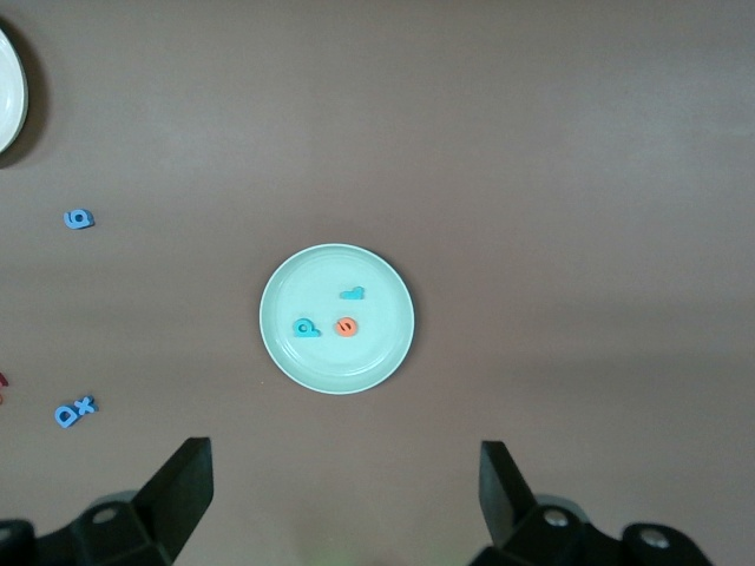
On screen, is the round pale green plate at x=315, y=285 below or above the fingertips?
Above.

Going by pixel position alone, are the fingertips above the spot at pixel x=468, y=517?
Yes.

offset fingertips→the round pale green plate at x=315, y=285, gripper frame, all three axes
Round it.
Left: 7 cm, then up: 1 cm, then forward: 44 cm.

